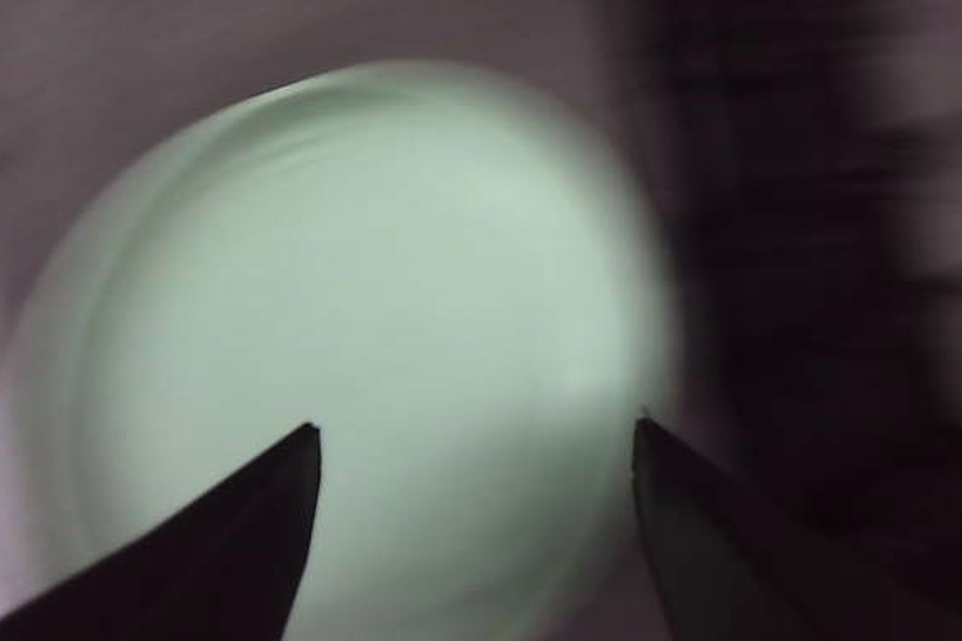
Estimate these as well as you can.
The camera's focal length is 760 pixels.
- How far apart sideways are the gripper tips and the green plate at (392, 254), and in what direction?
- left 3.2 cm
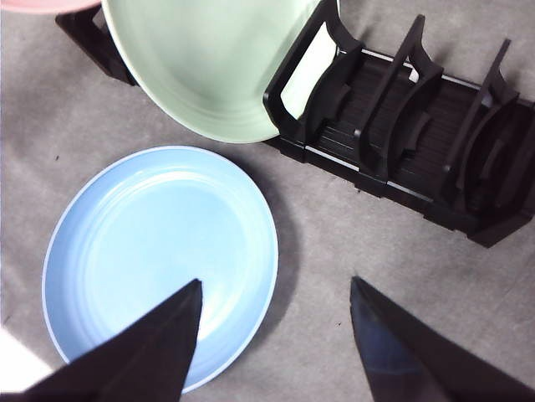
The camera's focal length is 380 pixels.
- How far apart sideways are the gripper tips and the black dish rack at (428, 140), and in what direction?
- right 12.5 cm
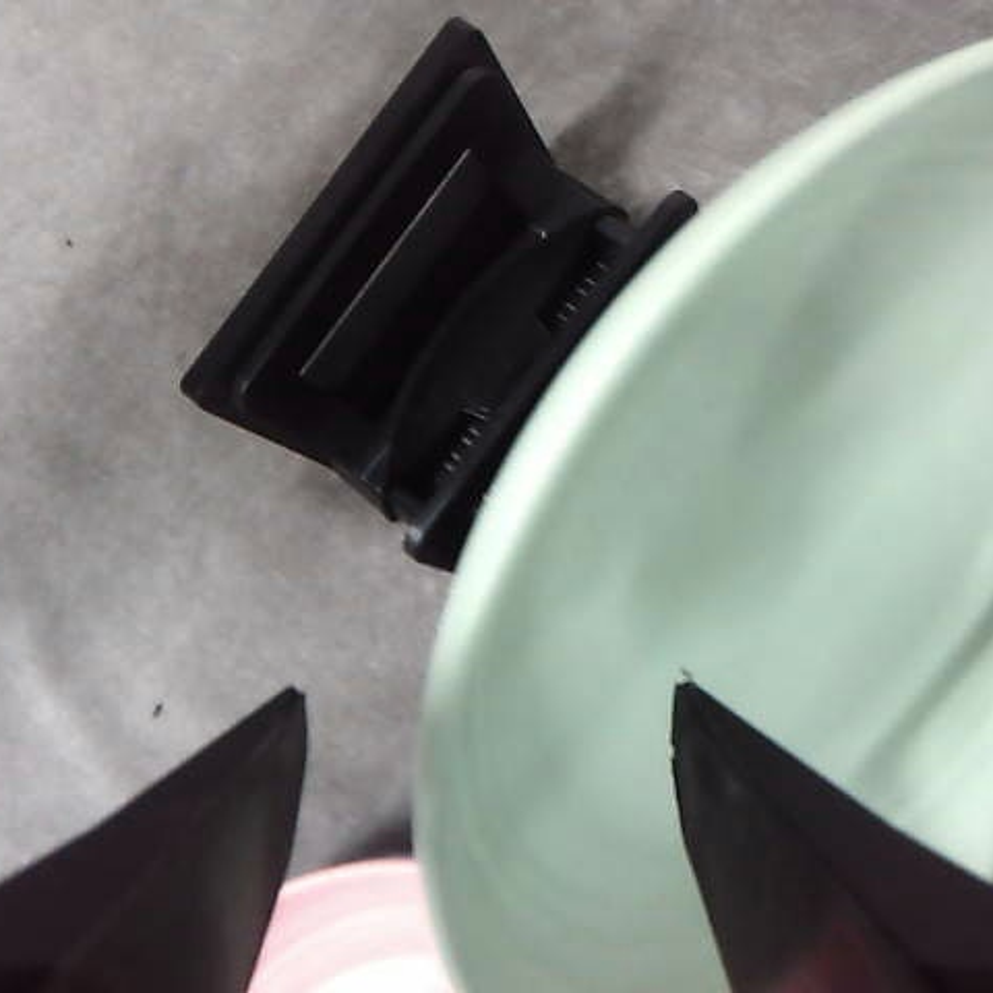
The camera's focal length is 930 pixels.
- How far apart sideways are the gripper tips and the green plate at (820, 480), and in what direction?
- right 6.3 cm
